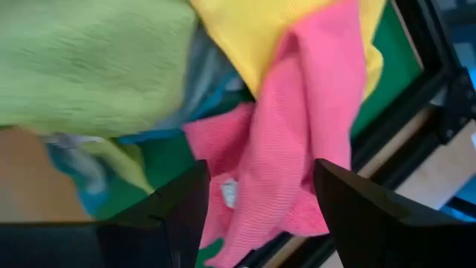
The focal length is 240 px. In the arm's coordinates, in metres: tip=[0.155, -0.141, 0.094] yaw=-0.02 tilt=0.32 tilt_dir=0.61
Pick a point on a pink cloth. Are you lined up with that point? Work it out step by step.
Pink cloth: at (260, 142)
Spot straight below the gripper: (223, 139)
Error right in the image ≈ 0.021 m
Error up in the image ≈ 0.001 m
Image right, in the arm's axes = (cos(yaw), sin(yaw)) = (cos(-0.02), sin(-0.02)) = (1.000, -0.020)
Image up, in the arm's axes = (-sin(yaw), cos(yaw)) = (0.020, 1.000)
Move = error right · image right + error up · image up = 0.021 · (1.000, -0.020) + 0.001 · (0.020, 1.000) = (0.021, 0.001) m
Target = tip + move = (0.155, -0.141) + (0.021, 0.001) = (0.176, -0.140) m
Distance to move = √(0.021² + 0.001²) = 0.021 m
Lined up (within 0.02 m)? 0.021 ≥ 0.02, so no
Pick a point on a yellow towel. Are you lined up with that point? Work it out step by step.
Yellow towel: at (247, 23)
Spot straight below the gripper: (223, 139)
Error right in the image ≈ 0.016 m
Error up in the image ≈ 0.085 m
Image right, in the arm's axes = (cos(yaw), sin(yaw)) = (cos(-0.02), sin(-0.02)) = (1.000, -0.020)
Image up, in the arm's axes = (-sin(yaw), cos(yaw)) = (0.020, 1.000)
Move = error right · image right + error up · image up = 0.016 · (1.000, -0.020) + 0.085 · (0.020, 1.000) = (0.018, 0.085) m
Target = tip + move = (0.155, -0.141) + (0.018, 0.085) = (0.173, -0.056) m
Distance to move = √(0.018² + 0.085²) = 0.087 m
Lined up (within 0.02 m)? 0.087 ≥ 0.02, so no
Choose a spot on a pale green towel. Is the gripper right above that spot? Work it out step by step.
Pale green towel: at (70, 43)
Spot straight below the gripper: (223, 139)
Error right in the image ≈ -0.080 m
Error up in the image ≈ 0.057 m
Image right, in the arm's axes = (cos(yaw), sin(yaw)) = (cos(-0.02), sin(-0.02)) = (1.000, -0.020)
Image up, in the arm's axes = (-sin(yaw), cos(yaw)) = (0.020, 1.000)
Move = error right · image right + error up · image up = -0.080 · (1.000, -0.020) + 0.057 · (0.020, 1.000) = (-0.079, 0.059) m
Target = tip + move = (0.155, -0.141) + (-0.079, 0.059) = (0.076, -0.082) m
Distance to move = √((-0.079)² + 0.059²) = 0.099 m
Lined up (within 0.02 m)? 0.099 ≥ 0.02, so no
